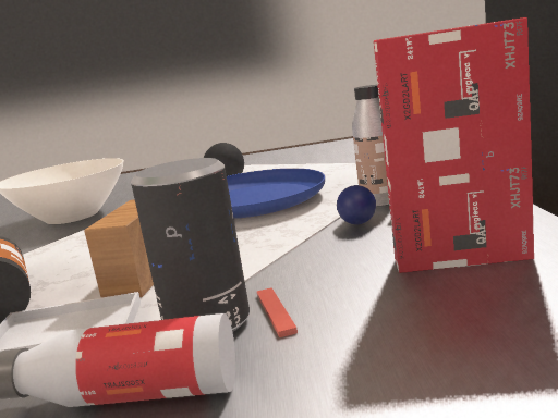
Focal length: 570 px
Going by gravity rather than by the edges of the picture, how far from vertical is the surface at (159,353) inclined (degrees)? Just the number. 37
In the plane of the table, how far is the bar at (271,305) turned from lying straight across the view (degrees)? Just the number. 76
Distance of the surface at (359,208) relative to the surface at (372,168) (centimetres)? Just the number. 8.2
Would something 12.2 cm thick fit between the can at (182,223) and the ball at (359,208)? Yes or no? Yes.
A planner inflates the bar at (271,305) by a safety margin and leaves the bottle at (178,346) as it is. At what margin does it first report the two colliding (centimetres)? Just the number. 4.3
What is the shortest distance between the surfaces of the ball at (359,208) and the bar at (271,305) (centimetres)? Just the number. 16.0
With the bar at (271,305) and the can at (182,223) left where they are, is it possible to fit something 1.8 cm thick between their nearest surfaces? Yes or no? No.
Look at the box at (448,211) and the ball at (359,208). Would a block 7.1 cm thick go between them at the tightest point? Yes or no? Yes.
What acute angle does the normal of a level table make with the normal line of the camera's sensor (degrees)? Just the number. 75
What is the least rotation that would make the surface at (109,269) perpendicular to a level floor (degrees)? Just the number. 0
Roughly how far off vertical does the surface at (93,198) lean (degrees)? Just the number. 41
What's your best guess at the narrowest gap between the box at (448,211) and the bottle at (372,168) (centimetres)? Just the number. 17.2
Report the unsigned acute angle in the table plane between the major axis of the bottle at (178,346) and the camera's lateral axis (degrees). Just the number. 3
